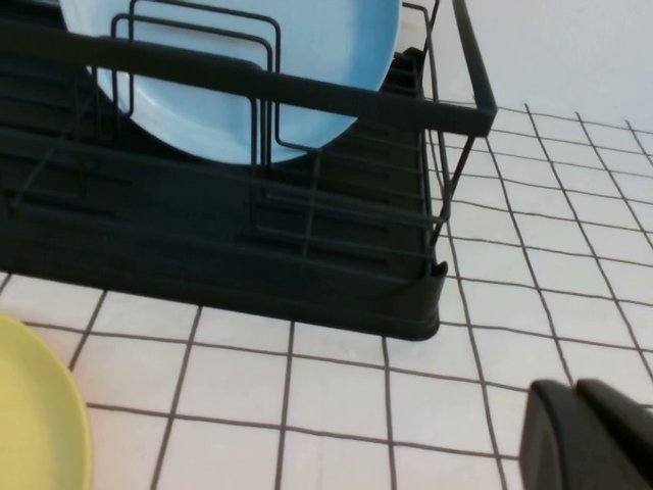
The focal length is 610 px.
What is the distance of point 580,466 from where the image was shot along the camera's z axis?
0.275 ft

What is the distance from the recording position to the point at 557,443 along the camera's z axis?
0.302 ft

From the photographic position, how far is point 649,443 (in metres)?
0.089

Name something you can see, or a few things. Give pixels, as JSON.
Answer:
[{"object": "blue plate", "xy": [216, 120]}, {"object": "rack", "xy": [337, 275]}, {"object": "gridded table", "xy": [337, 397]}]

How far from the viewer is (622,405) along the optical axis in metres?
0.101

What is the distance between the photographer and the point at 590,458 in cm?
8.5

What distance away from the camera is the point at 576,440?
9.0 centimetres

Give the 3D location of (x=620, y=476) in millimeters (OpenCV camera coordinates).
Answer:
(40, 30, 82)

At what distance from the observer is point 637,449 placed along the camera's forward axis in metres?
0.089

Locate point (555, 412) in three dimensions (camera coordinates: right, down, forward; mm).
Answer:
(38, 26, 99)

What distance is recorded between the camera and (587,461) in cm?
8.5
